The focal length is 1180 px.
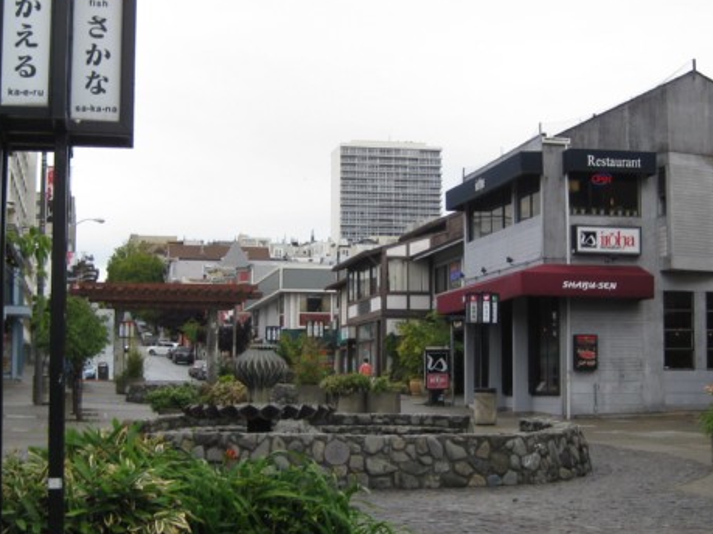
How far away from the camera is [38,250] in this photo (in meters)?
7.33

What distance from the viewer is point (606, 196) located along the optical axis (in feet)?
118

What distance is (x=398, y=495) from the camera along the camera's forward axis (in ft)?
48.9

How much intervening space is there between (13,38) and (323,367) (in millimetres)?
38432

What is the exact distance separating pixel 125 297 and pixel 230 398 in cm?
1660

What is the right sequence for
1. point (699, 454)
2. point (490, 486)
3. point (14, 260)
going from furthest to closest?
point (699, 454) > point (490, 486) > point (14, 260)

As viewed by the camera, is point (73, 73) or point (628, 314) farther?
point (628, 314)

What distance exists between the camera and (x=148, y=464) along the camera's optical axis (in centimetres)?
613

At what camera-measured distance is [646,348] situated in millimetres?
35360

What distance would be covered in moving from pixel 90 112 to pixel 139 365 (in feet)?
151

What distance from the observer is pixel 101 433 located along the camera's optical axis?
6783 mm

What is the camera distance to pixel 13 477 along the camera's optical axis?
5.72 meters

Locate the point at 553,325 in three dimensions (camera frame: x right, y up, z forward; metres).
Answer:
(6.05, -1.79, 35.93)

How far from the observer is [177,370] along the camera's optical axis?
79.7 metres

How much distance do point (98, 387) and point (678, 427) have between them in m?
40.1

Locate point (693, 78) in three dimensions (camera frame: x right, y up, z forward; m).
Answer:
(10.60, 5.93, 36.95)

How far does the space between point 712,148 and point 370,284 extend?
27.9m

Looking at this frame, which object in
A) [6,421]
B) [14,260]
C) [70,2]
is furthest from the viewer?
[6,421]

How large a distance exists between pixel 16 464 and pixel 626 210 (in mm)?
31890

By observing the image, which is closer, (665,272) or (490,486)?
(490,486)

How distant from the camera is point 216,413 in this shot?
19.5 m

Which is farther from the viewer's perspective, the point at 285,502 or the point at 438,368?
the point at 438,368

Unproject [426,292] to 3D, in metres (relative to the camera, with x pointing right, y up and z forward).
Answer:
(3.40, -1.25, 57.09)
